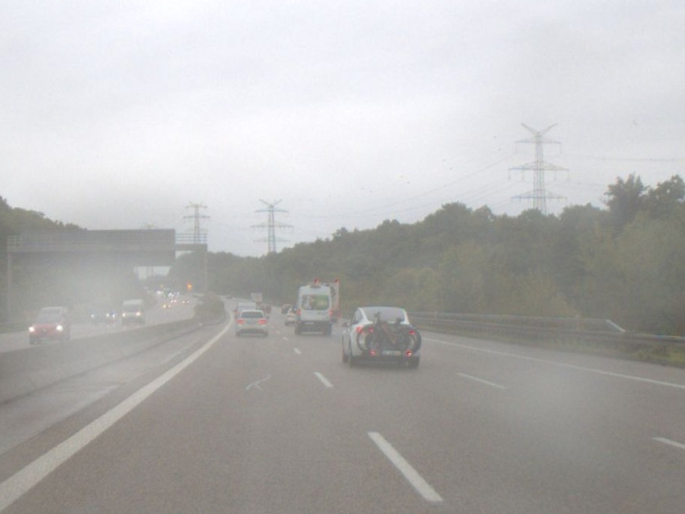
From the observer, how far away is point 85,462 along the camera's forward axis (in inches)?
504

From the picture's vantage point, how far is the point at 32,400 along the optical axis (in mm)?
22284

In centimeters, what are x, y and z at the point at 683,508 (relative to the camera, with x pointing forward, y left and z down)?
(998, -260, 183)

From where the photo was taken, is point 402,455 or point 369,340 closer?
point 402,455

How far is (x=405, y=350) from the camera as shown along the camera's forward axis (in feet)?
108

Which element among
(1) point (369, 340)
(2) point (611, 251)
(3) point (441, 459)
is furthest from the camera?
(2) point (611, 251)

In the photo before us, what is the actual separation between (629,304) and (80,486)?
49083 millimetres

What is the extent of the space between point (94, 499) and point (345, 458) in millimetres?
3803

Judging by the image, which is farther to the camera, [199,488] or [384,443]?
[384,443]

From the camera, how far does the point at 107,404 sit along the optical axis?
20983 mm

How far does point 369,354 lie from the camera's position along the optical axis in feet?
110

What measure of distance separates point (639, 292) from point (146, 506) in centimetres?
4961

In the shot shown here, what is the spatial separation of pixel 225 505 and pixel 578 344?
137 feet

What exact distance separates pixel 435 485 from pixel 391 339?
22.1m

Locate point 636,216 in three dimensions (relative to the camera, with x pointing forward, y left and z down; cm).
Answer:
(6437, -1433, -187)

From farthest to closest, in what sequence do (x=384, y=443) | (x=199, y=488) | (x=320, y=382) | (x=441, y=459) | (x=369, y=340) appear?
1. (x=369, y=340)
2. (x=320, y=382)
3. (x=384, y=443)
4. (x=441, y=459)
5. (x=199, y=488)

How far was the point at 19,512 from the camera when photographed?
9.71m

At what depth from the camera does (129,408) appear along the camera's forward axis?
66.0 ft

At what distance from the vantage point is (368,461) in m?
13.3

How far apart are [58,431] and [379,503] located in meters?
7.20

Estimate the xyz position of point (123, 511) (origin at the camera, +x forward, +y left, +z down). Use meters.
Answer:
(9.72, 1.66, 1.84)

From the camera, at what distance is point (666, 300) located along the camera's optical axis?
5700 centimetres

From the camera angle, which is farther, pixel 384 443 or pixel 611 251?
pixel 611 251
